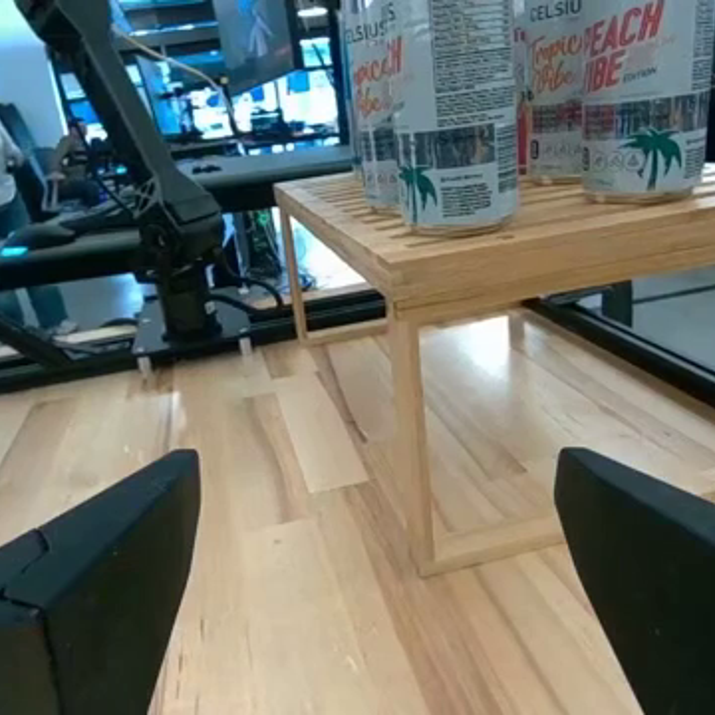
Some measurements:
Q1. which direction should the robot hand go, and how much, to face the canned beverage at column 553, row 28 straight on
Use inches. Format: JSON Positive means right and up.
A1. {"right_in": 4.8, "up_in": 4.2}

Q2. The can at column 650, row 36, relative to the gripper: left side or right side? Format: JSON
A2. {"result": "right"}

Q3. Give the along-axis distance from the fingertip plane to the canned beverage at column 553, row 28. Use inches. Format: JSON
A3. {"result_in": 12.4}

